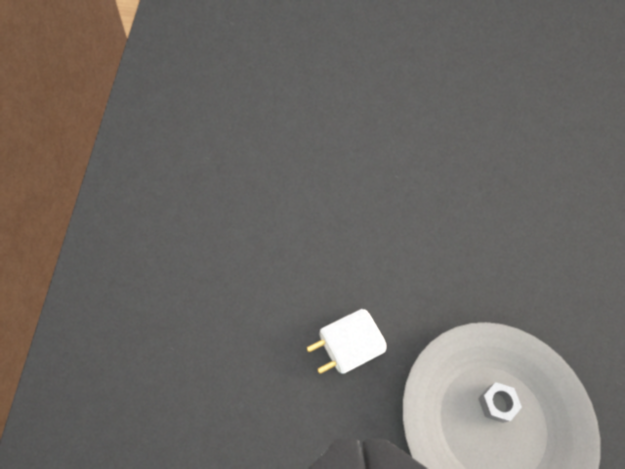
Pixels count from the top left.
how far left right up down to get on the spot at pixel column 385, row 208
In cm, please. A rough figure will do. Translate 5 cm to the right and 6 cm up.
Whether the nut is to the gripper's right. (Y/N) Y
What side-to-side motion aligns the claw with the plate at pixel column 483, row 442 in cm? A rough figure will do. Approximately 12 cm to the right.
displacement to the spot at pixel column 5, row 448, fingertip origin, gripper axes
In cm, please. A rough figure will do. Head 24 cm to the left, 11 cm down and 21 cm forward.
